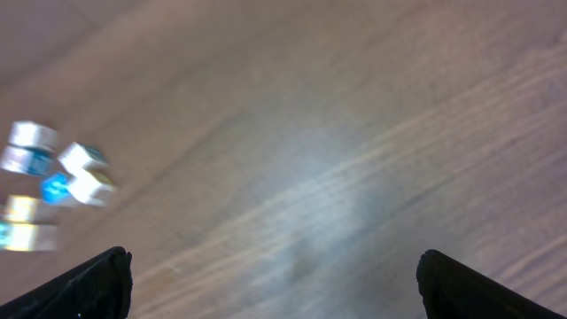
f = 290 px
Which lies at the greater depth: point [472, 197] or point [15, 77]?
point [15, 77]
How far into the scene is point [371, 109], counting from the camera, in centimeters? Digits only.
32.8
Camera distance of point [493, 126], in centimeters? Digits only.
29.8
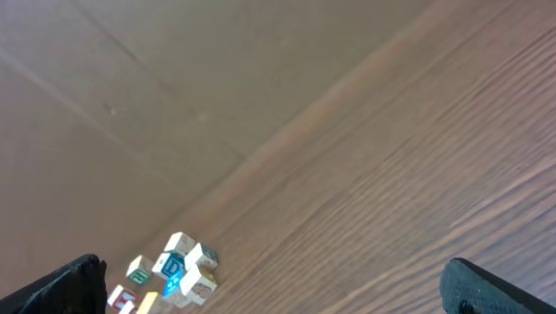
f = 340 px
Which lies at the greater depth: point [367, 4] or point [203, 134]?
point [203, 134]
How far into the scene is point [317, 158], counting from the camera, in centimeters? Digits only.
45.1
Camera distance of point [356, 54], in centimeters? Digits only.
55.6
